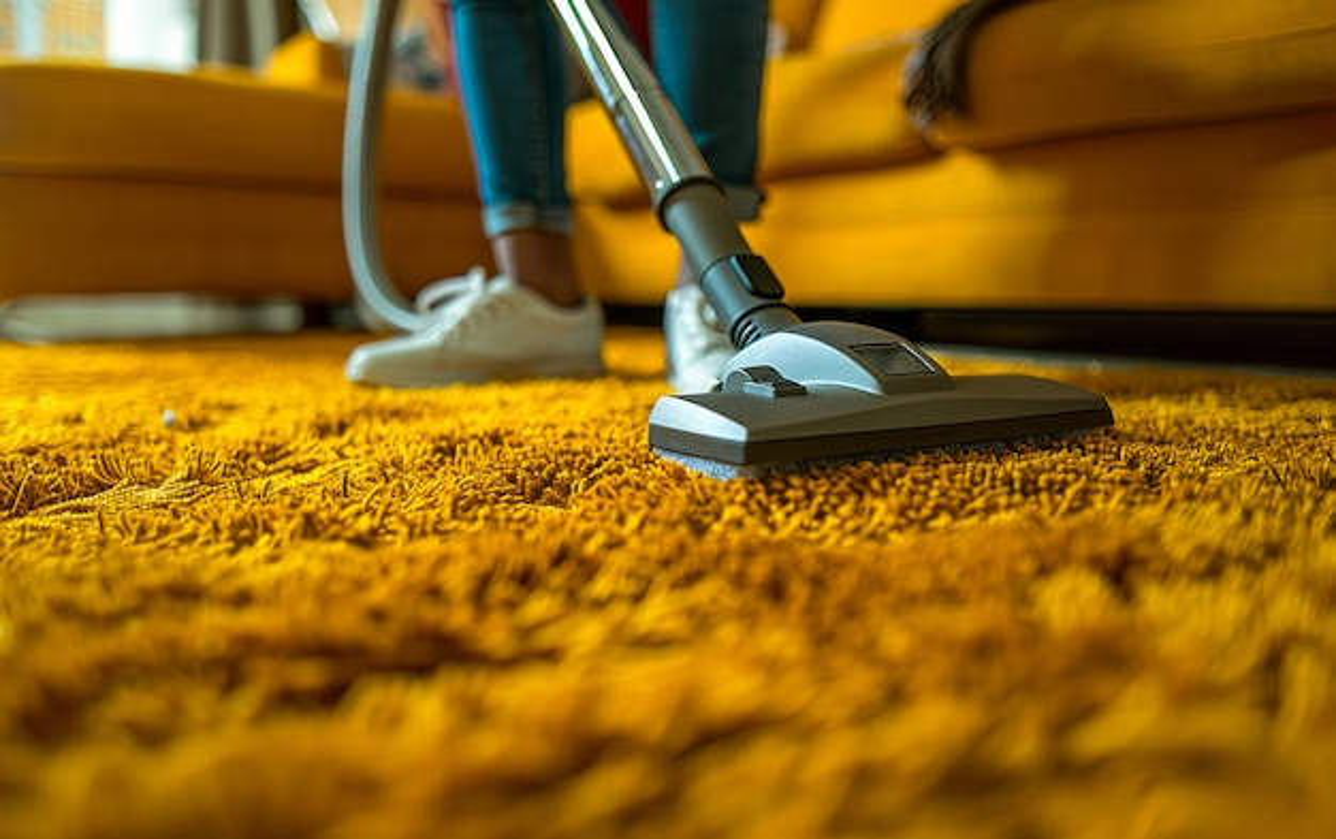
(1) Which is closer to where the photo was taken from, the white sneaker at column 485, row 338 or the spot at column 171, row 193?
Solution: Of the white sneaker at column 485, row 338 and the spot at column 171, row 193, the shallower in depth is the white sneaker at column 485, row 338.
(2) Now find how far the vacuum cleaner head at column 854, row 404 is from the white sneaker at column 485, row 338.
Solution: The straight-line distance between the white sneaker at column 485, row 338 and the vacuum cleaner head at column 854, row 404 is 0.53 metres.
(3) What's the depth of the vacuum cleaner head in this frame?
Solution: The vacuum cleaner head sits 0.90 metres from the camera.
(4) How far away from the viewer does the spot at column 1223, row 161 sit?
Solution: The spot at column 1223, row 161 sits 1.36 metres from the camera.
